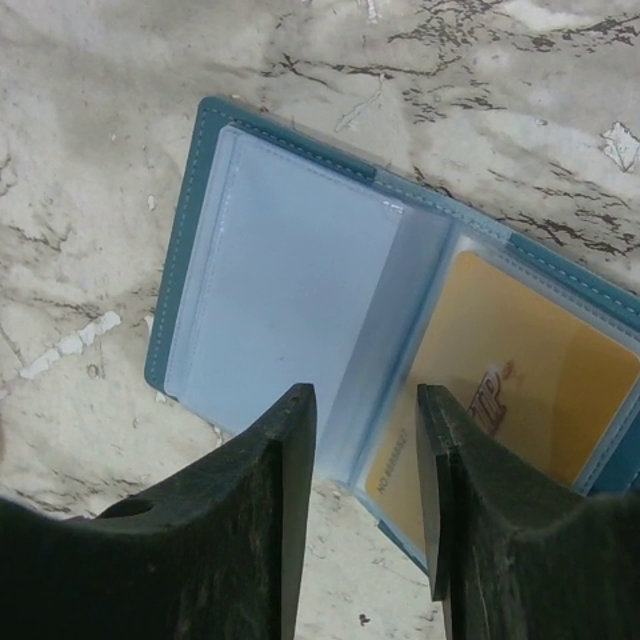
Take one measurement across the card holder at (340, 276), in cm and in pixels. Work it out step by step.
Actual size ≈ 15.7 cm
Edge pixels: (173, 232), (636, 489)
Size in the image = √((636 − 173)² + (489 − 232)²) = 530 px
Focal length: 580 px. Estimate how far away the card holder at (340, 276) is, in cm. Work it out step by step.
Depth = focal length × actual size / size in the image = 580 × 15.7 / 530 = 17.2 cm
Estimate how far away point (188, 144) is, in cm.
17.7
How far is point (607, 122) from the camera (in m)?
0.140
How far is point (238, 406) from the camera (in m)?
0.188
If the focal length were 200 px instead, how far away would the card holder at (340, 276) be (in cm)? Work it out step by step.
Depth = focal length × actual size / size in the image = 200 × 15.7 / 530 = 5.9 cm
